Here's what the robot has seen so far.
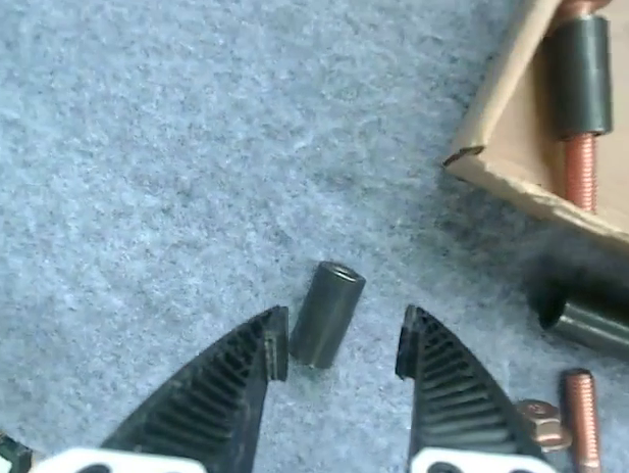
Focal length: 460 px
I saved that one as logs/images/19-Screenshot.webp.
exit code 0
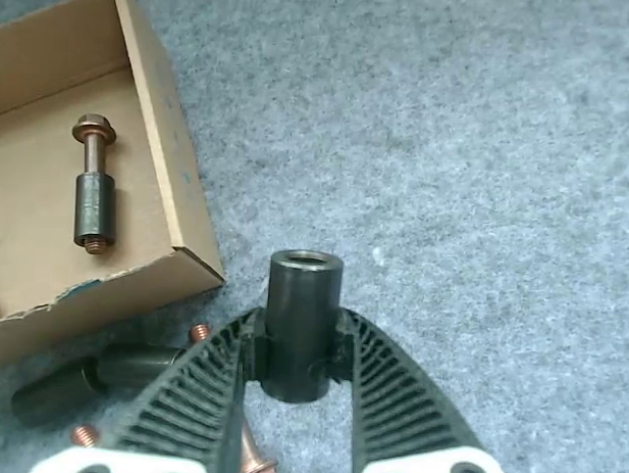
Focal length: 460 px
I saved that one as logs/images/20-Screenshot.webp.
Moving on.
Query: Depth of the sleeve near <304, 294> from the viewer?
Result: 10.7 centimetres
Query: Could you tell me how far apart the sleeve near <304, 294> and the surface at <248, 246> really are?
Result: 12.1 centimetres
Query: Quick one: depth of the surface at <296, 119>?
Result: 24.5 centimetres
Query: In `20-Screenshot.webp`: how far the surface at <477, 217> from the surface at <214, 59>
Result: 17.2 centimetres
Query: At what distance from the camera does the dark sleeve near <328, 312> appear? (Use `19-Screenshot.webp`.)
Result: 15.5 centimetres
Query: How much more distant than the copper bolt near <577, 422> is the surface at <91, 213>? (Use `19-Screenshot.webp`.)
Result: 2.7 centimetres
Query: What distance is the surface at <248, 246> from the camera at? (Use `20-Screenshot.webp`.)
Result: 22.4 centimetres
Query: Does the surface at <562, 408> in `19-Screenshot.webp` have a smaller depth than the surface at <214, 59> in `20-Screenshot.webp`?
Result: yes
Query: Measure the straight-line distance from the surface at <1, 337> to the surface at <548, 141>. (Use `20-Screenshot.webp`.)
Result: 25.4 centimetres
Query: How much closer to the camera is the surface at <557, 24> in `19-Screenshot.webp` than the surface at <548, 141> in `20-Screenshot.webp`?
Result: 8.1 centimetres
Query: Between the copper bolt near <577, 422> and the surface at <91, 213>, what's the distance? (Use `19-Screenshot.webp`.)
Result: 19.1 centimetres
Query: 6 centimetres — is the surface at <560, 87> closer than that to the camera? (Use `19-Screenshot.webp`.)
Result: no
